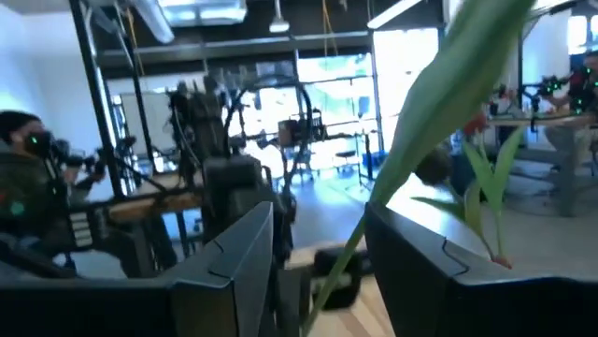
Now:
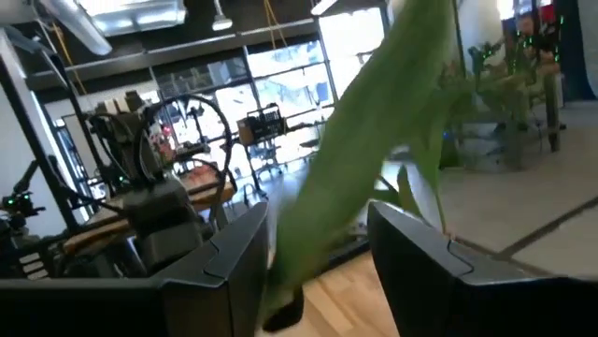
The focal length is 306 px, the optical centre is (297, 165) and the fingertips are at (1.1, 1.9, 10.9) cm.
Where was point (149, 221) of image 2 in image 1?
[228, 184]
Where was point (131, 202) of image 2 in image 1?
[213, 165]
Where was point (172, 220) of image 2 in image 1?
[247, 186]
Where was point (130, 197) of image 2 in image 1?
[210, 162]
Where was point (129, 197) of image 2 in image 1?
[209, 162]
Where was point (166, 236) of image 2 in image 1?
[248, 195]
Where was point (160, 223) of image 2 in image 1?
[236, 187]
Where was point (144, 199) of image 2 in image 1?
[224, 165]
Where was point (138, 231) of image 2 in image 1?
[216, 192]
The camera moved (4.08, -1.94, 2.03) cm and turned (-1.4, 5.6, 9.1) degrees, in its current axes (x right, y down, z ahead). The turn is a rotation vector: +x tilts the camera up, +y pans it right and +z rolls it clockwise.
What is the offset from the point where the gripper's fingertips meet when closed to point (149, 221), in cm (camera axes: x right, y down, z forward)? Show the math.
In image 1: (228, 184)
Lens distortion: small
Without the rotation = (228, 184) rotated by (1.4, -5.6, -9.1) degrees = (199, 190)
Disparity in x = 199 - 149 = 50 px
Pixels from centre = 199 - 297 = -98 px
Depth = (focal length × move right - pixels from centre × move ahead) / disparity = (306 × 4.08 - (-98) × 2.03) / 50 = (1248.48 - (-198.94)) / 50 = 1447.42 / 50 = 28.9 cm
Right of the camera = (x - centre x) × depth / focal length = (149 - 297) × 28.9 / 306 = -14.0 cm
Down from the camera = (y - centre y) × depth / focal length = (221 - 165) × 28.9 / 306 = 5.3 cm
From the fingertips = (right, down, depth) - fingertips = (-14.0, 5.3, 28.9) - (1.1, 1.9, 10.9) = (-15.1, 3.4, 18.0) cm
Between the fingers? no
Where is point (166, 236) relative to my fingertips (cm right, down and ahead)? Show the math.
In image 1: (248, 195)
Lens distortion: small
Without the rotation = (248, 195) rotated by (1.4, -5.6, -9.1) degrees = (222, 198)
Disparity in x = 222 - 166 = 56 px
Pixels from centre = 222 - 297 = -75 px
Depth = (focal length × move right - pixels from centre × move ahead) / disparity = (306 × 4.08 - (-75) × 2.03) / 56 = (1248.48 - (-152.25)) / 56 = 1400.73 / 56 = 25.0 cm
Right of the camera = (x - centre x) × depth / focal length = (166 - 297) × 25.0 / 306 = -10.7 cm
Down from the camera = (y - centre y) × depth / focal length = (236 - 165) × 25.0 / 306 = 5.8 cm
From the fingertips = (right, down, depth) - fingertips = (-10.7, 5.8, 25.0) - (1.1, 1.9, 10.9) = (-11.8, 3.9, 14.1) cm
Between the fingers? no
